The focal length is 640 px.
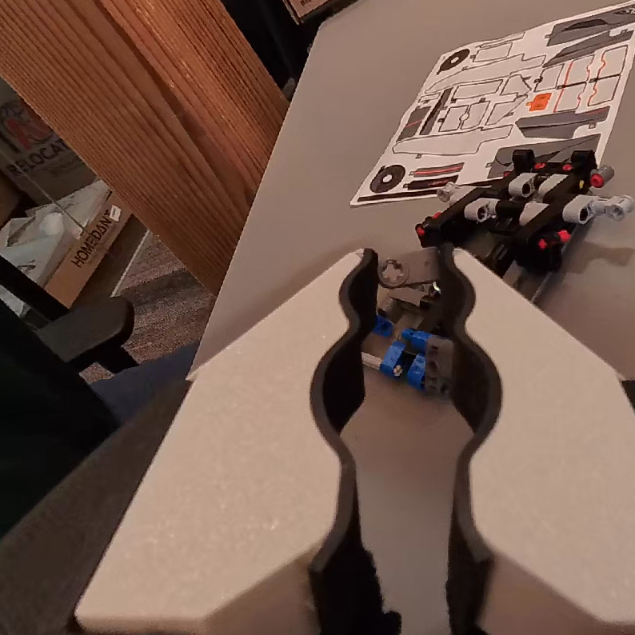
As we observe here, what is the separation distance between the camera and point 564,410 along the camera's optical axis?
8.4cm

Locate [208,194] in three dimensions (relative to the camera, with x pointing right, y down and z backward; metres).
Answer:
(-0.112, -0.139, -0.753)

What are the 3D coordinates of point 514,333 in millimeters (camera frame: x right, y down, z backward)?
(33, 3, -100)

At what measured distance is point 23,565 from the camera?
0.241ft

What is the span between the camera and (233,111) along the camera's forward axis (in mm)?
722

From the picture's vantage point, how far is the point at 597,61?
13.41 inches

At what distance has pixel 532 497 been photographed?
7.3 cm

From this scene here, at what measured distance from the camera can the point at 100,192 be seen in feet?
8.542

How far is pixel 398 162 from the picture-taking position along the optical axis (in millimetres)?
391

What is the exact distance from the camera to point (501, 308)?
0.106 metres

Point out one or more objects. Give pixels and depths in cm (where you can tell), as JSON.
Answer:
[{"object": "black-and-red sub-assembly", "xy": [529, 205], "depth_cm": 26.3}, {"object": "small grey-and-blue sub-assembly", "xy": [412, 329]}, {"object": "glossy sticker sheet", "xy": [512, 97], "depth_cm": 36.9}]
